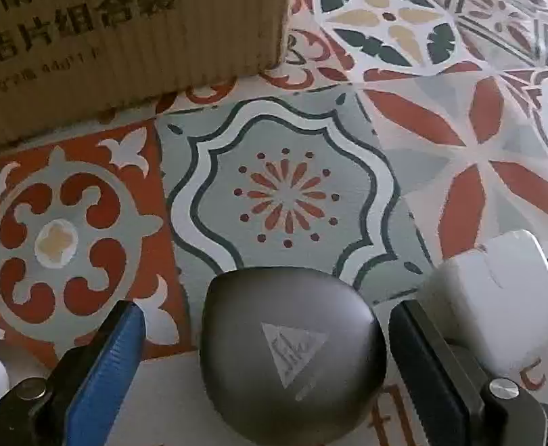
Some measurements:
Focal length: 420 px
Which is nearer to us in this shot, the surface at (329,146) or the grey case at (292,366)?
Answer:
the grey case at (292,366)
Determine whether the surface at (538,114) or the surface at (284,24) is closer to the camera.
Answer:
the surface at (284,24)
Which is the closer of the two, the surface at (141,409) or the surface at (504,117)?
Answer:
the surface at (141,409)
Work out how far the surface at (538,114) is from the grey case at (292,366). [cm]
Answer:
18.9cm
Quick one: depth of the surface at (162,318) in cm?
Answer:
13.7cm
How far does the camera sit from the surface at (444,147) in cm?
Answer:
17.4cm
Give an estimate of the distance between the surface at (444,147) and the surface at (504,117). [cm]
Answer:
4.7cm
